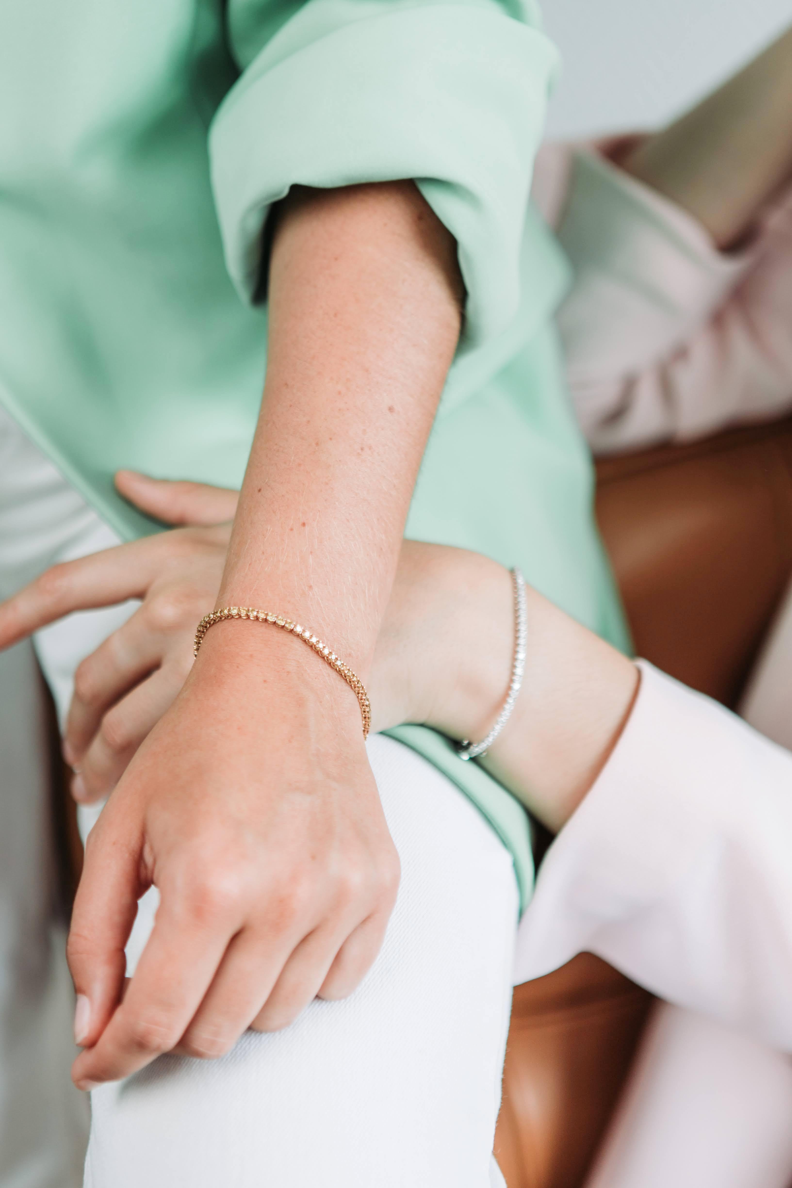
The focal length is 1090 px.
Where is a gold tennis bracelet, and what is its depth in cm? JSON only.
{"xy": [304, 637], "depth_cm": 28.6}
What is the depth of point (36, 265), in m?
0.382
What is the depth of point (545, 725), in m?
0.361
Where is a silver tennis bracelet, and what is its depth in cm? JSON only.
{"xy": [517, 674], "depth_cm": 35.6}
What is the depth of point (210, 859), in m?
0.244
